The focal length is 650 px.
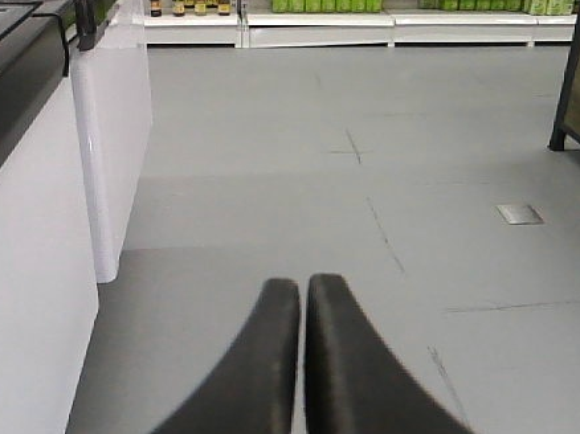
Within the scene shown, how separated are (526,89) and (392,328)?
2.082m

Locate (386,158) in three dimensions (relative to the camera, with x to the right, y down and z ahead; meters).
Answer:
(0.363, -0.222, 2.457)

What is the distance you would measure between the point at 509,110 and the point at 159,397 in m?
2.167

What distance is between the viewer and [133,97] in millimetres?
1453

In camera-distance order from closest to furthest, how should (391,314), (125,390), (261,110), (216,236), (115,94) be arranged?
(115,94) → (125,390) → (391,314) → (216,236) → (261,110)

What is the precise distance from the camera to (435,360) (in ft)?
4.921

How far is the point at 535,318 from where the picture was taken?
5.367ft

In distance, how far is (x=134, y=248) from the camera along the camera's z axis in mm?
1883

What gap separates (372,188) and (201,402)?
217.2 cm

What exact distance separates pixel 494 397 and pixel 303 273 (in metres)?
0.590

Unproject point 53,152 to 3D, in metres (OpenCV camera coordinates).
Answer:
(-0.299, -0.082, 0.834)

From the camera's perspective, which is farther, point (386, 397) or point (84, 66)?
point (84, 66)

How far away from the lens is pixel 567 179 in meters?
2.320

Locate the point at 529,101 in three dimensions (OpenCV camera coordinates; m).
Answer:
(1.133, -0.549, 3.051)

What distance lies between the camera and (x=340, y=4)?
3896 mm

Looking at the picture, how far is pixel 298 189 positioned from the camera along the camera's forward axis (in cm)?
220.8

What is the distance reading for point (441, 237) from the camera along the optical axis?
1962 millimetres

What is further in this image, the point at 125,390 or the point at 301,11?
the point at 301,11

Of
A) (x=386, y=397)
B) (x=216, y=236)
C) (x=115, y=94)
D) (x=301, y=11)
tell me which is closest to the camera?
(x=386, y=397)

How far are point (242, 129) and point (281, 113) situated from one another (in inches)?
9.75

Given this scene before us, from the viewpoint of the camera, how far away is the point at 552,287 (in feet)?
5.746

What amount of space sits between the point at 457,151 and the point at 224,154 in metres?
0.901
